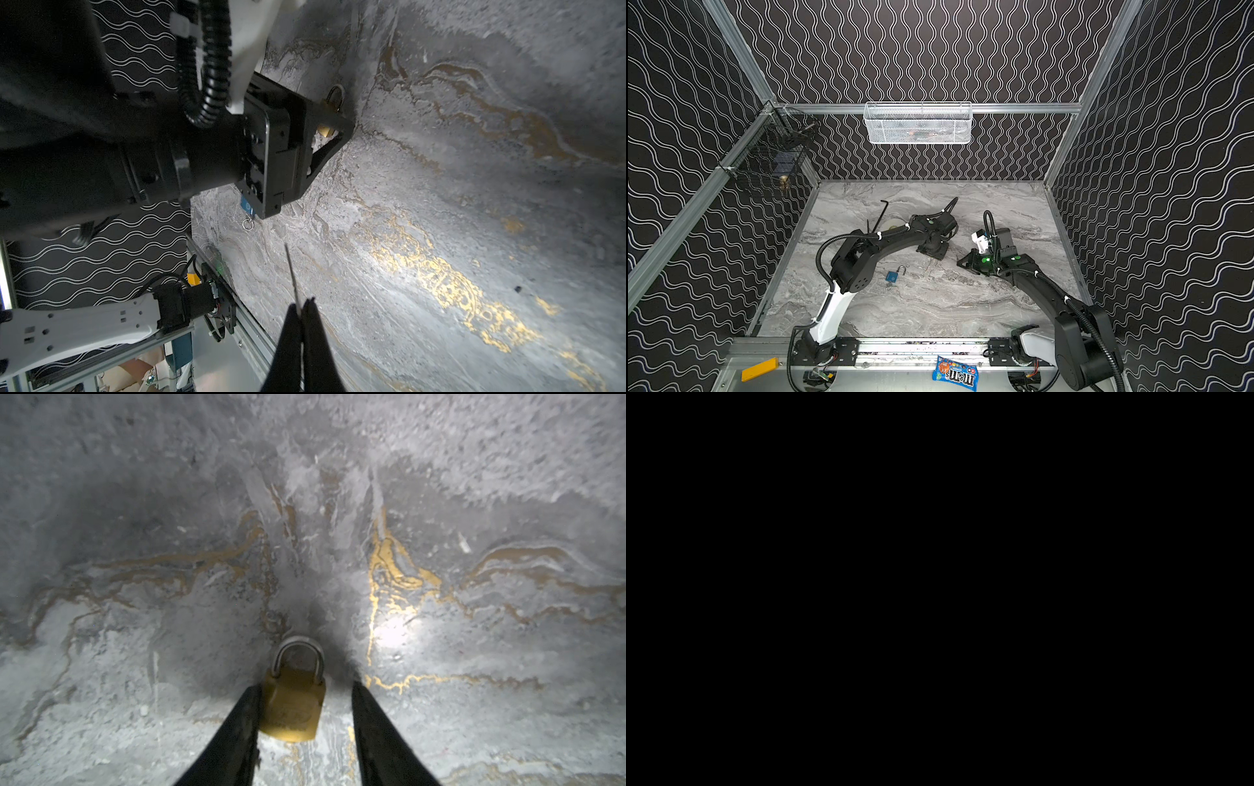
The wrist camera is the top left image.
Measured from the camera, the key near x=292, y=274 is 27 centimetres away.
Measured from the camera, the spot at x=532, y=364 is 12 centimetres away.
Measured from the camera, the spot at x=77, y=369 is 60 centimetres away.
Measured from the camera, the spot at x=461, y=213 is 13 centimetres away.
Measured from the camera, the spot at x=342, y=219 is 21 centimetres away.
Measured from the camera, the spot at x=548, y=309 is 11 centimetres away.
